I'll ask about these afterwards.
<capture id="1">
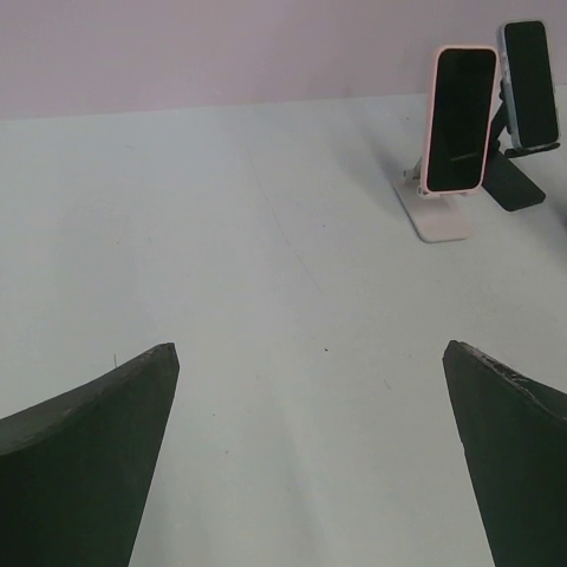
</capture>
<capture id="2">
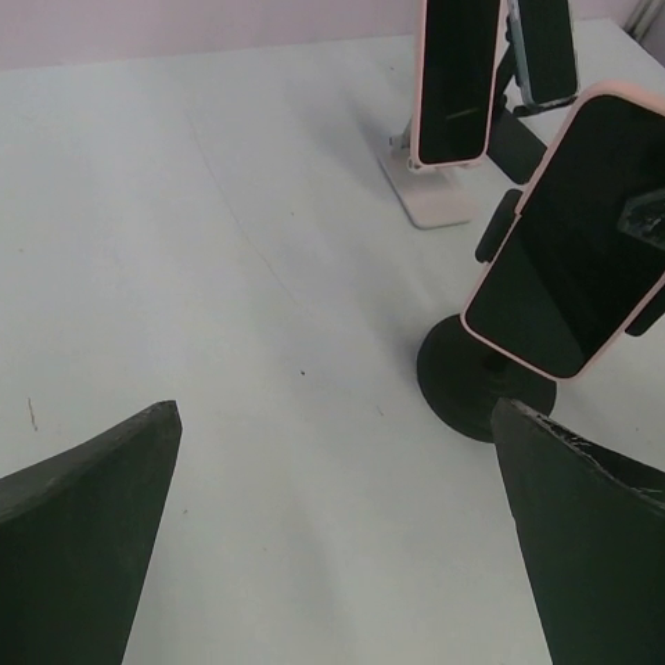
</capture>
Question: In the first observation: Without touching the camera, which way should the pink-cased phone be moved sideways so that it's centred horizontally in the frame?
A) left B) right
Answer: A) left

